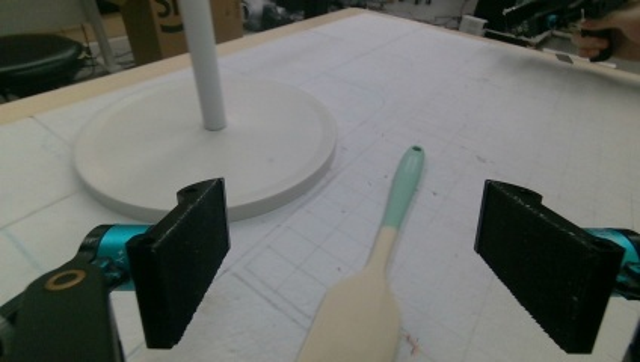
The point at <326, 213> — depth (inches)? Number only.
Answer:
8.9
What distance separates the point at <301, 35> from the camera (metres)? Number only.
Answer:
0.532
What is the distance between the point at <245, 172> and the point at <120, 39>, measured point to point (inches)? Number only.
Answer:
106.7
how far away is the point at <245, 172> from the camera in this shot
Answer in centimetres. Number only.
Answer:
23.5
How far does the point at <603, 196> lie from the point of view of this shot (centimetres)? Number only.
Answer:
26.3
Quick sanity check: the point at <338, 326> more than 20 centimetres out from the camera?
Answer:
No.
